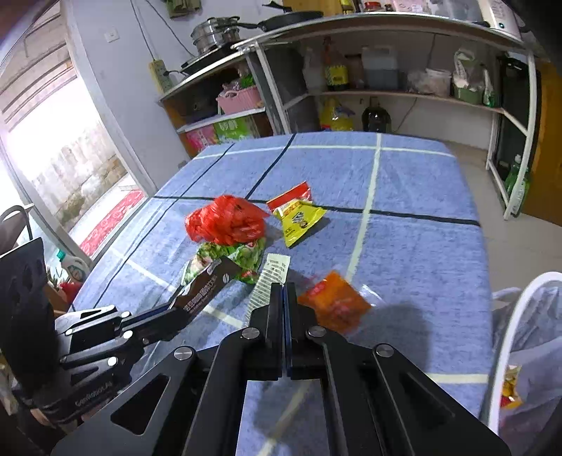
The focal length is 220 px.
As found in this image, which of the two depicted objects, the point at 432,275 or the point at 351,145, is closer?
the point at 432,275

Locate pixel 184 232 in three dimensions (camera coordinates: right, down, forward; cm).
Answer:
(-13.7, -0.5, 29.2)

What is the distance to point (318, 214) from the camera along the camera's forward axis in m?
0.214

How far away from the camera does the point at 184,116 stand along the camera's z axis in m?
1.072

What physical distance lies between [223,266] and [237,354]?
10.1 centimetres

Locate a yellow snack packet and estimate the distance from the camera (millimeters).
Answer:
(299, 219), 218 millimeters

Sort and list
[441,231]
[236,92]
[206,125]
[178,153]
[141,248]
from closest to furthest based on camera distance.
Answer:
1. [441,231]
2. [141,248]
3. [236,92]
4. [206,125]
5. [178,153]

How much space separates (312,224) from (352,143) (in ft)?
0.677

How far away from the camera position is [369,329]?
0.462ft

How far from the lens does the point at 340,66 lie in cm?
71.5

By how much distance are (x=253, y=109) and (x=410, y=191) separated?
0.786 m

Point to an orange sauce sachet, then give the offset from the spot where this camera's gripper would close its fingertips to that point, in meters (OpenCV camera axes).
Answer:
(334, 303), offset (0.042, 0.017, 0.033)

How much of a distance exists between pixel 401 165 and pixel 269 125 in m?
0.861

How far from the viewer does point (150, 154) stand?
1.027 metres

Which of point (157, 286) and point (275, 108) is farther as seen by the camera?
point (275, 108)

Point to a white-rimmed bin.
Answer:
(506, 337)

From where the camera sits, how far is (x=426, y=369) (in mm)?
103

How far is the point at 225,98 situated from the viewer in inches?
31.03

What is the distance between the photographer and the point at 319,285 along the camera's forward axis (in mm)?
178

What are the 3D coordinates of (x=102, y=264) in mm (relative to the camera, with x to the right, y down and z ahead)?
(-347, 56, 316)
